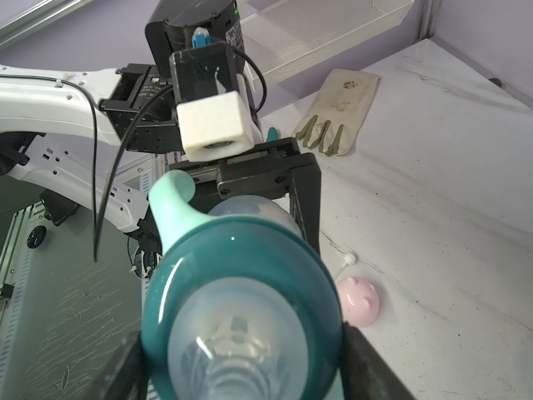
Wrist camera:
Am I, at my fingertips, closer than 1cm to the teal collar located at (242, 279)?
Nope

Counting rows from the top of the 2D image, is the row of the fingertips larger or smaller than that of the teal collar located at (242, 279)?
Larger

